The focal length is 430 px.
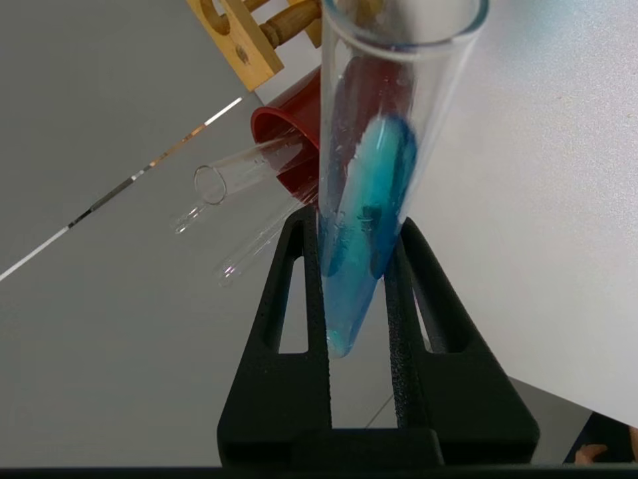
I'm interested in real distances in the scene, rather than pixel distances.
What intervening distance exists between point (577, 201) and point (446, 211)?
0.108 meters

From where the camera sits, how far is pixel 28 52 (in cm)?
34.7

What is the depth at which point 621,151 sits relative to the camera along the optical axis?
0.684 feet

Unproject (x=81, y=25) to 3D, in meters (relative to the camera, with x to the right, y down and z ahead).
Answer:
(-0.205, -0.184, 0.362)

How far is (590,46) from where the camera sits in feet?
0.611

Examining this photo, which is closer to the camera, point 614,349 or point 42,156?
point 614,349

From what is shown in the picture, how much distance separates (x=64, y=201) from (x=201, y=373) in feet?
0.702

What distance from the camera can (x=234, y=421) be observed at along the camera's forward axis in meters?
0.070

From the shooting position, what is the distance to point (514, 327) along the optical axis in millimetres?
395

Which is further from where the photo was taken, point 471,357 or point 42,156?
point 42,156

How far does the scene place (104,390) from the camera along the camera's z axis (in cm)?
40.3

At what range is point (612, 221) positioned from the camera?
24.1cm

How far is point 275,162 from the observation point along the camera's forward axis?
0.210 metres

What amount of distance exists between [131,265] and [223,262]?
89mm

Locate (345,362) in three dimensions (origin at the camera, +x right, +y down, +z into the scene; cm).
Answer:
(3.4, 15.4, 53.9)

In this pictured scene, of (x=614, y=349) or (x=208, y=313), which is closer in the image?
(x=614, y=349)

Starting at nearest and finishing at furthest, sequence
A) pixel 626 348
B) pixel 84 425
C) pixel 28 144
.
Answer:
pixel 626 348 → pixel 28 144 → pixel 84 425

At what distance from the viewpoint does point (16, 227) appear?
357 millimetres

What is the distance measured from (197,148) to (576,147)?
324mm

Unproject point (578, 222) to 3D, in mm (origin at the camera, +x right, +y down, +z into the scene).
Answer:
(156, -10, 258)

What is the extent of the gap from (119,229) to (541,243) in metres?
0.352

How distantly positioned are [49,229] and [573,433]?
3.160ft

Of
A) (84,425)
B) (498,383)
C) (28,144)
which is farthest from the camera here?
(84,425)
